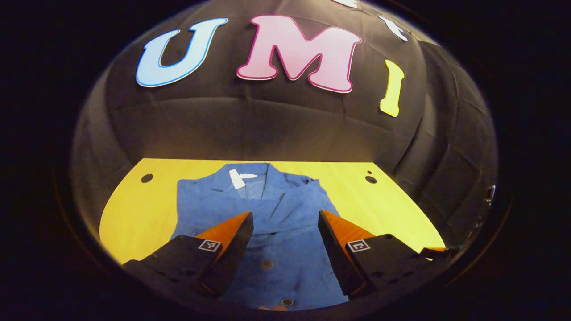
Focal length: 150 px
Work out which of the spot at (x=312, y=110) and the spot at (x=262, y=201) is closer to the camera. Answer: spot at (x=262, y=201)
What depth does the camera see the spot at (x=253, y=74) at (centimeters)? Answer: 29.3
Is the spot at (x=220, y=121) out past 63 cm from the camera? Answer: no
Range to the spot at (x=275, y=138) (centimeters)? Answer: 44.1
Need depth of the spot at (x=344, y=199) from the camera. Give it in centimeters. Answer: 37.1
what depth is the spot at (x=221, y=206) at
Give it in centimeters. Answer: 28.8
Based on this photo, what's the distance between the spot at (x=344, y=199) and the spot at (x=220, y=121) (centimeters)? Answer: 44.2
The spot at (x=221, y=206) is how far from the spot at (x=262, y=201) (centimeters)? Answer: 9.8
